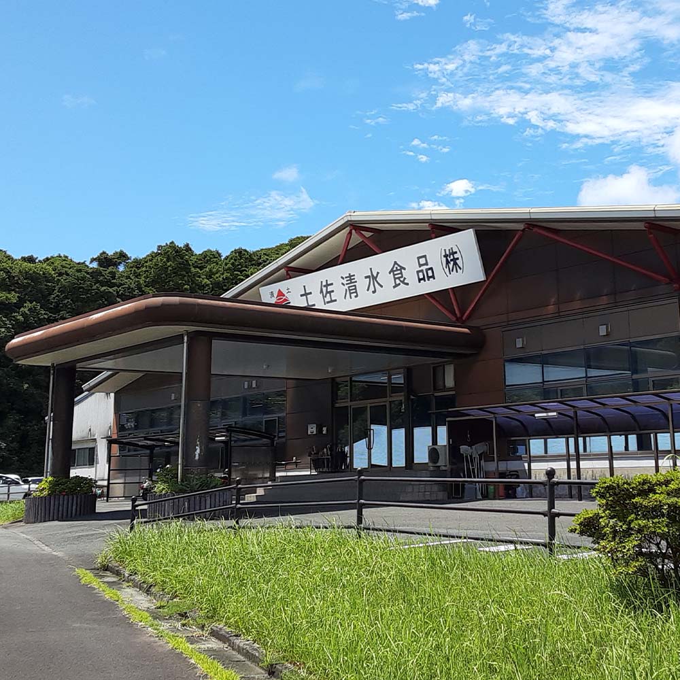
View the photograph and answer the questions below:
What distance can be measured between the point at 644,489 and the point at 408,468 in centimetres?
1994

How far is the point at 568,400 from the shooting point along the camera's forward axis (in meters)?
20.3

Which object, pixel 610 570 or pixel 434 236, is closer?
pixel 610 570

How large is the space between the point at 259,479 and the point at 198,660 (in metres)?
21.7

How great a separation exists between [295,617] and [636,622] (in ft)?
8.74

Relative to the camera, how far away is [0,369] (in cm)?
5422

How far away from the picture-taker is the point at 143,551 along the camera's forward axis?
36.8ft

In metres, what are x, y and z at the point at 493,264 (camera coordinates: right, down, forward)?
(4.60, -2.25, 24.36)

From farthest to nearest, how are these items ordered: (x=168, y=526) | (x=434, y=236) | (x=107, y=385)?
(x=107, y=385), (x=434, y=236), (x=168, y=526)

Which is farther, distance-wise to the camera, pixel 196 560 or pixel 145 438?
pixel 145 438

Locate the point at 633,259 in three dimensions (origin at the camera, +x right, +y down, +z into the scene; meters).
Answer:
(7.46, -2.05, 20.64)

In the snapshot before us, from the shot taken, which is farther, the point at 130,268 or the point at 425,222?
the point at 130,268

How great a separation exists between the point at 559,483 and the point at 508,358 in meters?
16.4

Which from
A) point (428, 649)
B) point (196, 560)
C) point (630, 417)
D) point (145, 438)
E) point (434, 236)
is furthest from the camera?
point (145, 438)

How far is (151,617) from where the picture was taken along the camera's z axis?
8430mm

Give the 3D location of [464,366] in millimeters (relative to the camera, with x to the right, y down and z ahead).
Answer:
(3789, 820, 24797)

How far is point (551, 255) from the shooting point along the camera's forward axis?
74.6ft

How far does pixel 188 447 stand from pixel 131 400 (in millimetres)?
20332

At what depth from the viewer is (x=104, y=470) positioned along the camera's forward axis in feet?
132

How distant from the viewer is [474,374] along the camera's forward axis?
2445 cm

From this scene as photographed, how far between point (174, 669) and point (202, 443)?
41.1 feet

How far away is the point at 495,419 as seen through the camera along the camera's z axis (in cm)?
2269

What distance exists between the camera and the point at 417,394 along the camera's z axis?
2639cm
